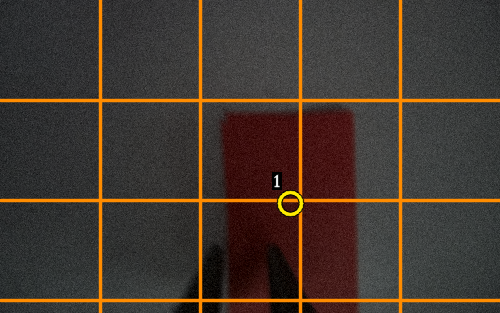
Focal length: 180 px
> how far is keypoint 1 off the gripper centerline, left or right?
Right by 0.9 inches
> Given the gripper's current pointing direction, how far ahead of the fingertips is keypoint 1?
0.5 inches
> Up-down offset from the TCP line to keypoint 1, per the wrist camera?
Up by 0.8 inches
